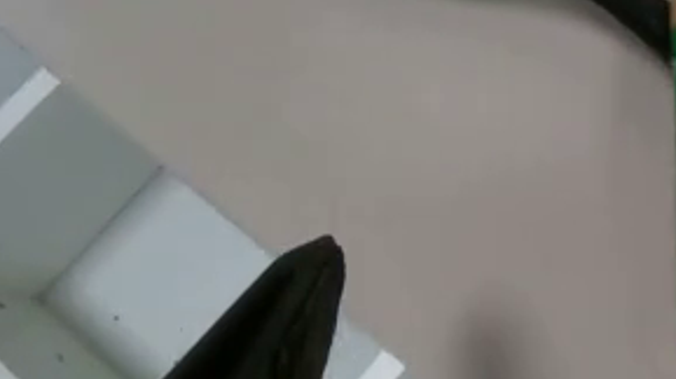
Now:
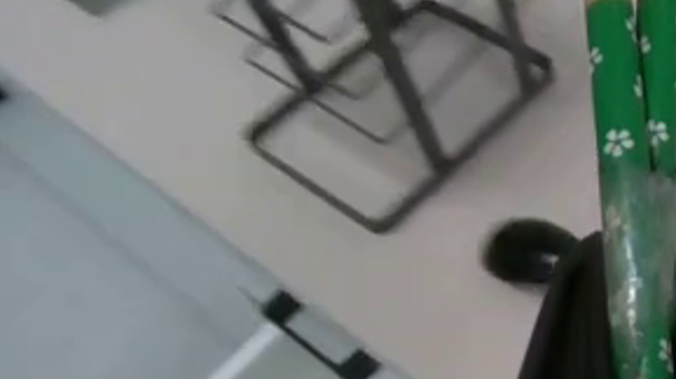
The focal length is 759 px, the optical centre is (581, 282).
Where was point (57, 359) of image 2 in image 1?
out of view
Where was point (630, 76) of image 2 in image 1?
moved
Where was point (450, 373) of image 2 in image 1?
[202, 121]
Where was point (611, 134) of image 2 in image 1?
moved
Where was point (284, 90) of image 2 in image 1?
out of view
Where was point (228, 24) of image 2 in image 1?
out of view
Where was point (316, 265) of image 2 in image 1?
out of view
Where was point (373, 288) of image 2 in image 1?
out of view
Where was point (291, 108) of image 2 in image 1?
out of view
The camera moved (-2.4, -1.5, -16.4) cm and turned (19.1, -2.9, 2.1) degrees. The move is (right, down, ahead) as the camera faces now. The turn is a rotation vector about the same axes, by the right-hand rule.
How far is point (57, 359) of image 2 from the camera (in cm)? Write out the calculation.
Match in image 1: out of view, so can't triangulate
Depth: about 129.0 cm
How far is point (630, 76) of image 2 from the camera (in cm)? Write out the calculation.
Match in image 1: it moved, so can't triangulate
Depth: about 12.1 cm
